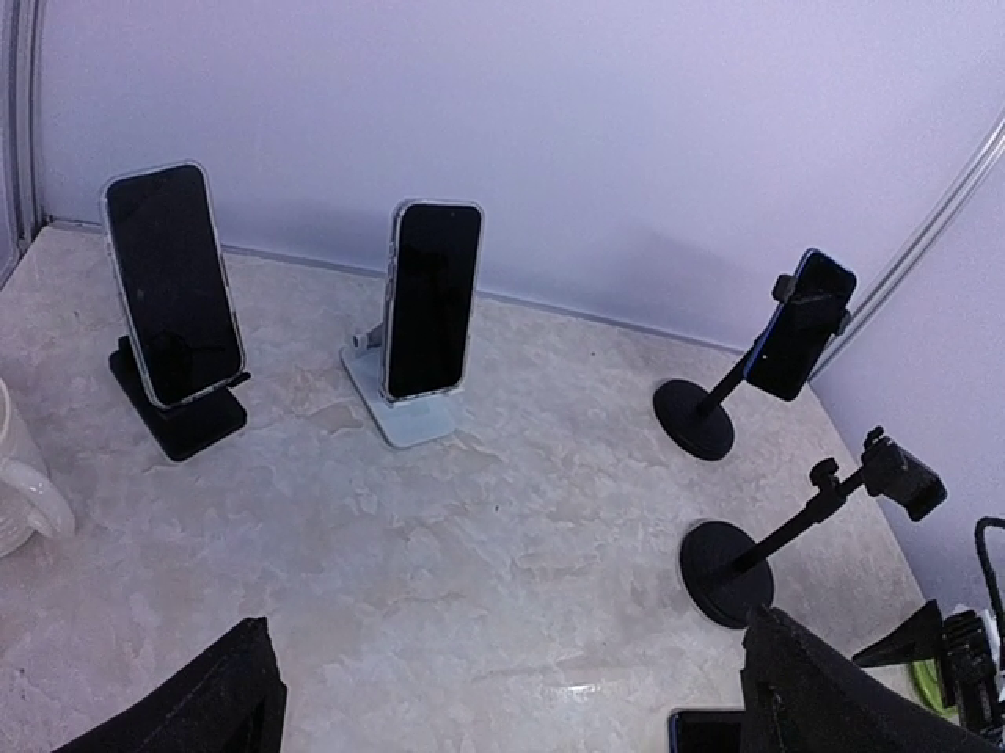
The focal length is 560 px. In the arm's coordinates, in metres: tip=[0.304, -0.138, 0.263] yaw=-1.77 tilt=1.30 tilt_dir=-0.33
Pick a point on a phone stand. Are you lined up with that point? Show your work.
Phone stand: at (186, 430)
Going straight down, the gripper lands: below the picture
Gap right in the picture ≈ -0.137 m
Gap up in the picture ≈ 0.201 m
Picture right, in the arm's axes = (cos(yaw), sin(yaw)) = (cos(-1.77), sin(-1.77)) = (-0.198, -0.980)
Picture up, in the arm's axes = (-sin(yaw), cos(yaw)) = (0.980, -0.198)
Move = gap right · picture right + gap up · picture up = -0.137 · (-0.198, -0.980) + 0.201 · (0.980, -0.198) = (0.224, 0.094) m
New position = tip + move = (0.304, -0.138) + (0.224, 0.094) = (0.528, -0.044) m
Distance to move = √(0.224² + 0.094²) = 0.243 m
Lined up (within 0.02 m)? 0.243 ≥ 0.02, so no
